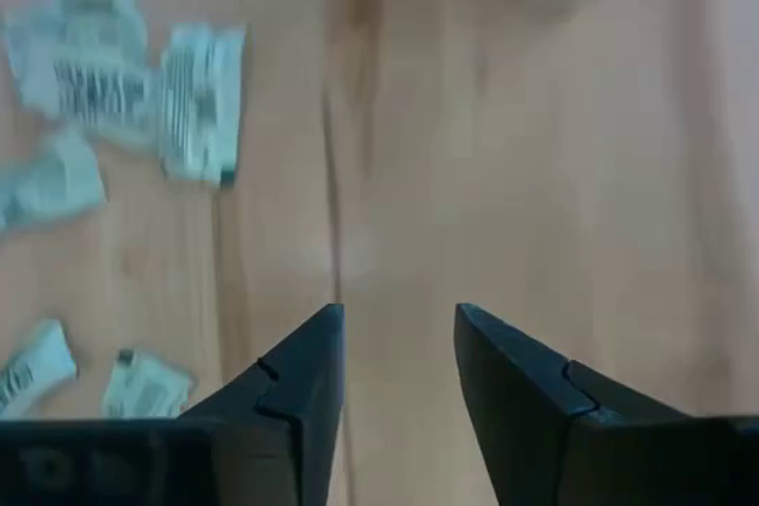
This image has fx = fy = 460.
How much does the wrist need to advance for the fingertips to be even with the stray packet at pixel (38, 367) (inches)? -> 1.6
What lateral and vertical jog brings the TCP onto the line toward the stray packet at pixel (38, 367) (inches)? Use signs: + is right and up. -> [-5.0, -1.6]
